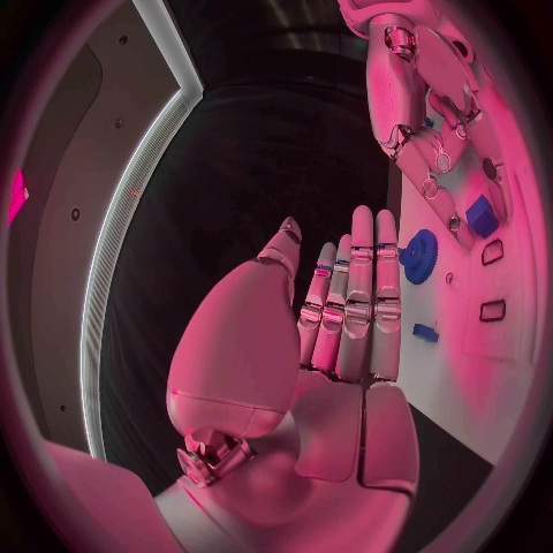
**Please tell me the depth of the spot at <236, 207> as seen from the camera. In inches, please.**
27.3 inches.

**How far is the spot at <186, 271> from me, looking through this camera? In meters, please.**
0.679 meters.

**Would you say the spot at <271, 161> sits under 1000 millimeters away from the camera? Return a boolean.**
True

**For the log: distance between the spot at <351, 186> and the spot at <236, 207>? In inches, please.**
21.8 inches.

